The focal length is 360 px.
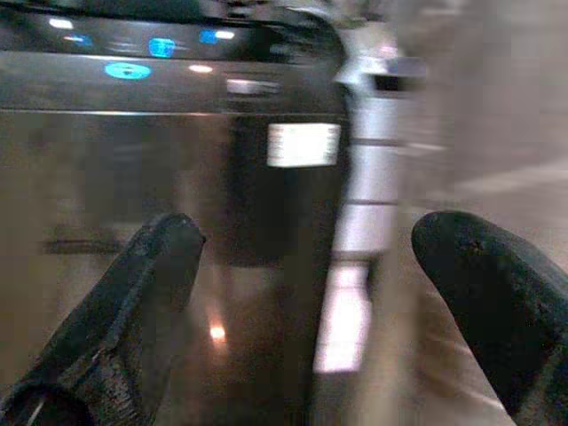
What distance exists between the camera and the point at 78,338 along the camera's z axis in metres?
0.058

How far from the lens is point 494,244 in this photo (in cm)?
7.4

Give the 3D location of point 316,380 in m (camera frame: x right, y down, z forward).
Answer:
(0.041, 0.221, 0.465)

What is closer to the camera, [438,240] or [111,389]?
[111,389]

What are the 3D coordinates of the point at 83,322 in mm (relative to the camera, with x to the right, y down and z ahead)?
(-34, 19, 61)

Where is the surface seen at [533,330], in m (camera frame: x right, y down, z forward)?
(0.044, 0.021, 0.063)

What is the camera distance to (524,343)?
65mm

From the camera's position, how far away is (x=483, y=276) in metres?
0.074

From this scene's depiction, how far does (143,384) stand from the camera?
0.065m

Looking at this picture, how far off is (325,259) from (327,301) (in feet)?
0.187

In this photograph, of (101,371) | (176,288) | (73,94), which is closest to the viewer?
(101,371)

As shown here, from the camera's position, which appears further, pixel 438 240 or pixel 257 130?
pixel 257 130

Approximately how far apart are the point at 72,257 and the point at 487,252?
0.370 metres

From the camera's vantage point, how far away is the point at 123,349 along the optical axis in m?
0.059

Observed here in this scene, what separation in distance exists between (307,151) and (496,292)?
26.6cm

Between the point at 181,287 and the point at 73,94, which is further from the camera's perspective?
the point at 73,94

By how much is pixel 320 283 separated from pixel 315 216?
8.4 cm

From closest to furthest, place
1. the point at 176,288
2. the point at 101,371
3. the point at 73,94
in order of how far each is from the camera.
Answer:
the point at 101,371 → the point at 176,288 → the point at 73,94

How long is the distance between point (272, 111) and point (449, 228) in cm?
25.0

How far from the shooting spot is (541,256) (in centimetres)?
7.1

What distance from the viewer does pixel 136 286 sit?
0.066 m

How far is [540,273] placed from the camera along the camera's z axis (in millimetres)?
65

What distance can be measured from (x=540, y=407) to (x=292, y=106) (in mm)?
286
